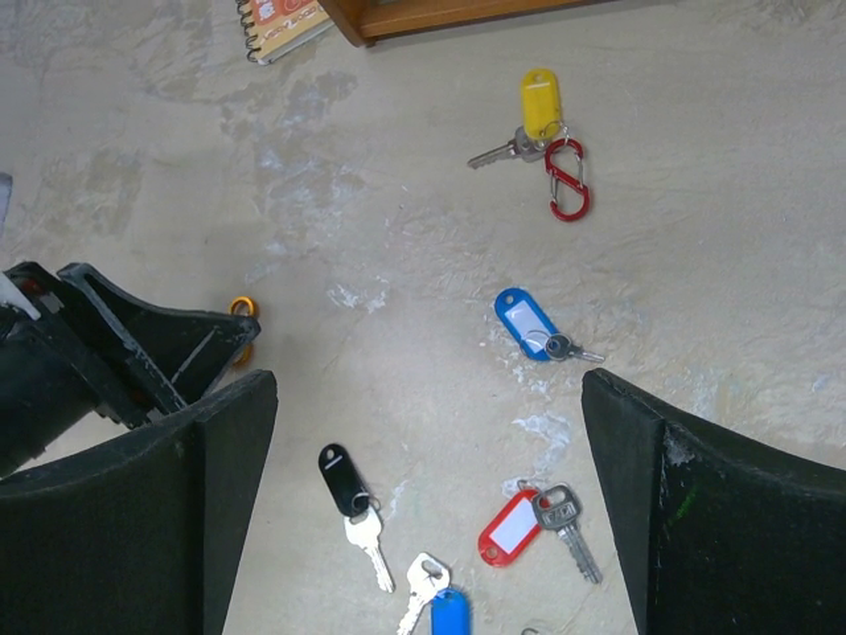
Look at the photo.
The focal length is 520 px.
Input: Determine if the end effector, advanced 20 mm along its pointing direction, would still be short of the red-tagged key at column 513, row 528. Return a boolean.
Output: false
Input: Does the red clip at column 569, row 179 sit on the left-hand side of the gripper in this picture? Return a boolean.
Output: false
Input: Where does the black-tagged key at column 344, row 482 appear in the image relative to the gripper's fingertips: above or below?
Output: In the image, the black-tagged key at column 344, row 482 is below the gripper's fingertips.
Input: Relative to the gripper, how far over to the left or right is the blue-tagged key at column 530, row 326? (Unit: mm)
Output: Something like 58 mm to the right.
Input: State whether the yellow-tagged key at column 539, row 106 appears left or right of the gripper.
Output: Looks like right.
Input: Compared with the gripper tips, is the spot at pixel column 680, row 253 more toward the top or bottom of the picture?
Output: The spot at pixel column 680, row 253 is closer to the top edge than the gripper tips.
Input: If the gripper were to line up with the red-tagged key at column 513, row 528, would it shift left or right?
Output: The answer is right.
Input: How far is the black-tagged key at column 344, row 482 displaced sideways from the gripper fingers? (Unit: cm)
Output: Probably 5.4 cm to the left.
